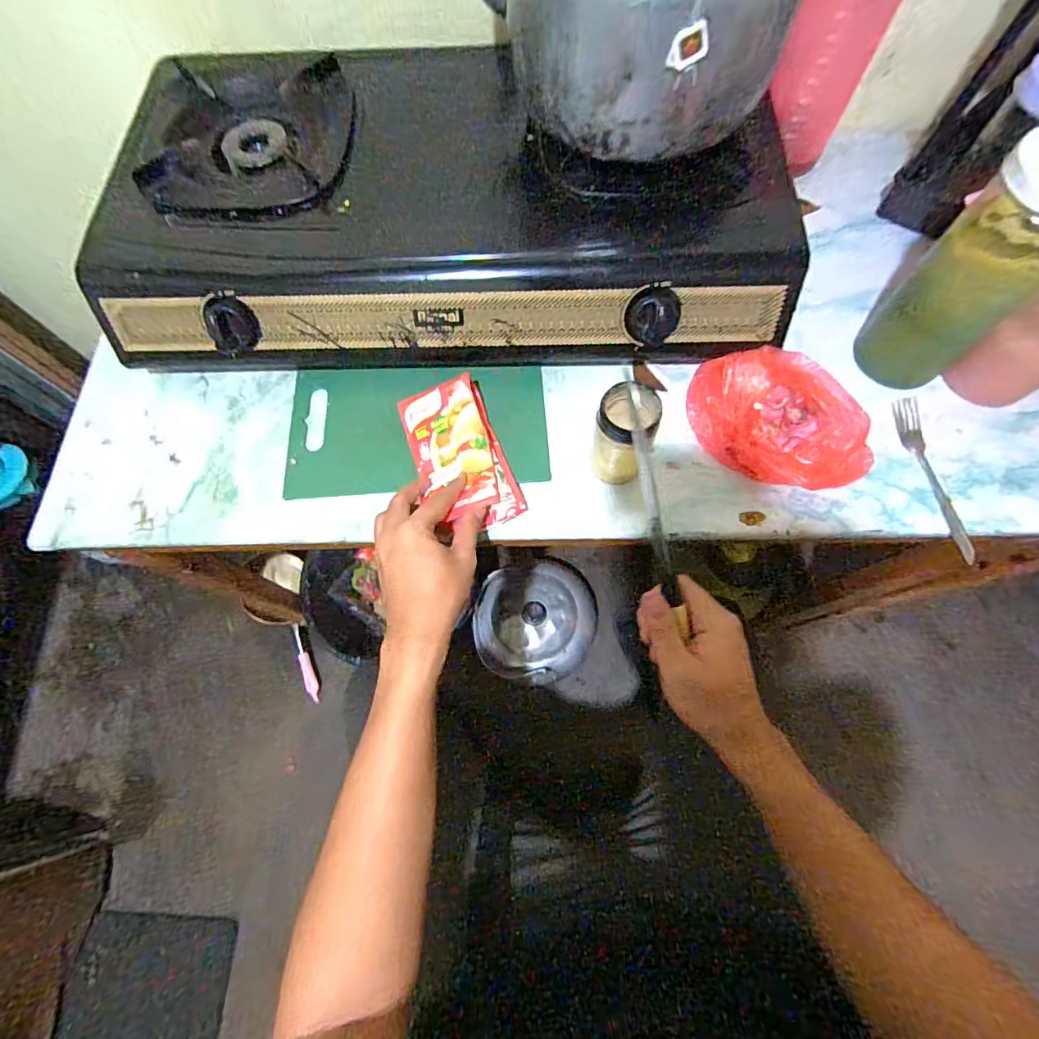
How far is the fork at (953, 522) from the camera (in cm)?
49.0
